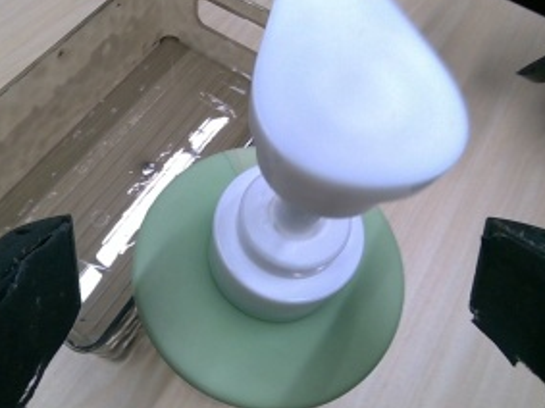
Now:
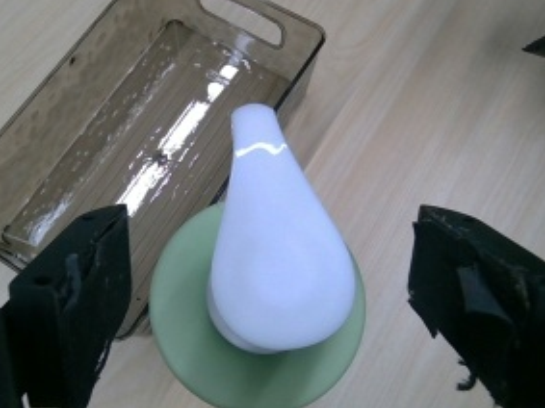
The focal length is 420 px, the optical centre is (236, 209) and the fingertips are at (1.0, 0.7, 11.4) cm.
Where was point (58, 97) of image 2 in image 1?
[41, 91]
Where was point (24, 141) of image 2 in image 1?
out of view
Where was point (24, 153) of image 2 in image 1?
out of view
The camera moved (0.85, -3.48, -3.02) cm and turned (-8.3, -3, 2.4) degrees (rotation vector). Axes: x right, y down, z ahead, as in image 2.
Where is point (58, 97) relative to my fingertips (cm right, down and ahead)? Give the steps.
Same point in image 1: (41, 91)
Lens distortion: small
Corrected for the turn = (41, 91) rotated by (8.3, 3, -2.4) degrees = (52, 34)
Disparity in y = 34 - 97 = -63 px
Pixels from centre = 34 - 209 = -175 px
Depth = (focal length × move down - pixels from centre × move ahead) / disparity = (420 × (-3.48) - (-175) × (-3.02)) / (-63) = (-1461.6 - 528.5) / (-63) = -1990.1 / (-63) = 31.6 cm
Right of the camera ≈ -13.5 cm
Down from the camera ≈ -8.6 cm
Offset = (right, down, depth) - fingertips = (-13.5, -8.6, 31.6) - (1.0, 0.7, 11.4) = (-14.5, -9.3, 20.2) cm
Between the fingers? no
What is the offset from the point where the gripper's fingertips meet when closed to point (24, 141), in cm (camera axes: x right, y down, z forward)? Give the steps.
Same point in image 1: out of view, so can't triangulate
Depth ≈ 30.9 cm
Right of the camera ≈ -15.8 cm
Down from the camera ≈ -5.1 cm
Offset = (right, down, depth) - fingertips = (-15.8, -5.1, 30.9) - (1.0, 0.7, 11.4) = (-16.8, -5.8, 19.5) cm
Between the fingers? no
